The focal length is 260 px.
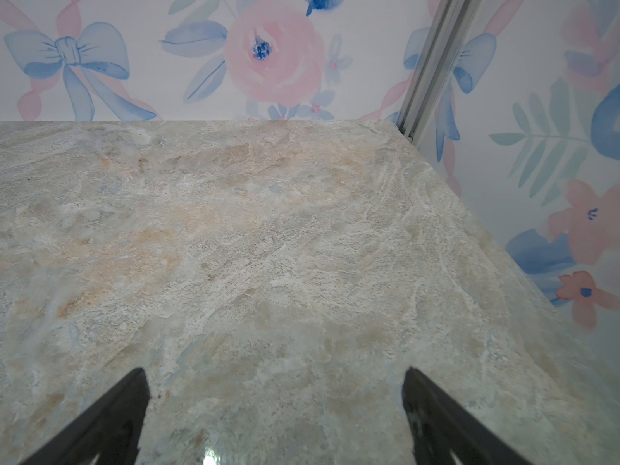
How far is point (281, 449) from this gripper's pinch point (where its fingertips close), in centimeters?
8.5

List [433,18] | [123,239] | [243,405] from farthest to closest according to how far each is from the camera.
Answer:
[433,18] > [123,239] > [243,405]

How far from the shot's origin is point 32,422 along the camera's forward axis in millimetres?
131

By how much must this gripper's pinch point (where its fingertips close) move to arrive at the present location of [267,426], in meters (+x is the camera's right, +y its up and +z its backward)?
(-0.015, -0.058, -0.060)

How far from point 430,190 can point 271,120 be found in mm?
256

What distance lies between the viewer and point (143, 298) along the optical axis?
0.191 meters

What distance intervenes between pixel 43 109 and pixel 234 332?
0.431 m

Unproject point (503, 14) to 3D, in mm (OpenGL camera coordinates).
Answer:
(215, 228, -320)

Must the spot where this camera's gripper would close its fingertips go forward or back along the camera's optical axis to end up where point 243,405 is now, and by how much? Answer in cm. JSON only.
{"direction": "forward", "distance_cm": 6.4}

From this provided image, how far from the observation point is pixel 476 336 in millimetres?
218

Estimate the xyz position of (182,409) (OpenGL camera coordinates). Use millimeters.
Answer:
(-78, -101, -151)

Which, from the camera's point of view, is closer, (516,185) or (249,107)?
(516,185)

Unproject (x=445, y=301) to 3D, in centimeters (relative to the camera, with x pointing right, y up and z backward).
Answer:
(11.3, -5.5, -23.6)

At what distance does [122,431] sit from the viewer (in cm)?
6.1

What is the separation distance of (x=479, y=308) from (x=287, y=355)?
168 millimetres

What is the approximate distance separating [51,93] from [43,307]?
0.325 meters

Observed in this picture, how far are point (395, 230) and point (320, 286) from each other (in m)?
0.113

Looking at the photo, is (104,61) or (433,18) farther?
(433,18)

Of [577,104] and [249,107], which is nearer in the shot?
[577,104]

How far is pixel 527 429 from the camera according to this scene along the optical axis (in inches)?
7.06

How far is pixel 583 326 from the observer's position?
27.1 cm

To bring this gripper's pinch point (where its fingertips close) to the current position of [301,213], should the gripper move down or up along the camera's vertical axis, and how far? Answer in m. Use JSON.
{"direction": "up", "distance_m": 0.070}

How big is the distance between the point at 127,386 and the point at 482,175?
1.315ft

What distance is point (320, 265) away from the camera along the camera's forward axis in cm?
24.1

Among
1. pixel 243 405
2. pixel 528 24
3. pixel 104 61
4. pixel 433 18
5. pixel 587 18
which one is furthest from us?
pixel 433 18

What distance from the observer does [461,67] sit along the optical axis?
14.77 inches

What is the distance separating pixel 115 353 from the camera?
16.3 centimetres
